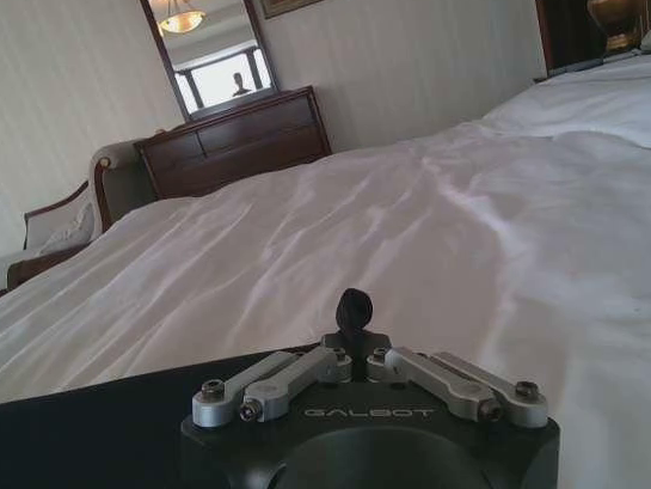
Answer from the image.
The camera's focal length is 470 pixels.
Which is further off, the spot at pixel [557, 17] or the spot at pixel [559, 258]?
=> spot at pixel [557, 17]
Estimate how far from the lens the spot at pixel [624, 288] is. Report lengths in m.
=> 0.33
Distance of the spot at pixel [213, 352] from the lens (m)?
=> 0.43
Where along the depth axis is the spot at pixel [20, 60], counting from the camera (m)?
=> 3.19
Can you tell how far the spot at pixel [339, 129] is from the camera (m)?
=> 3.30
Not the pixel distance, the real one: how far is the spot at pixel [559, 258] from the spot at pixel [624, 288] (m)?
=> 0.07
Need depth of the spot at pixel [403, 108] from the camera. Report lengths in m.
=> 3.24
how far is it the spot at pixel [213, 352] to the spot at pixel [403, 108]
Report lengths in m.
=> 3.07
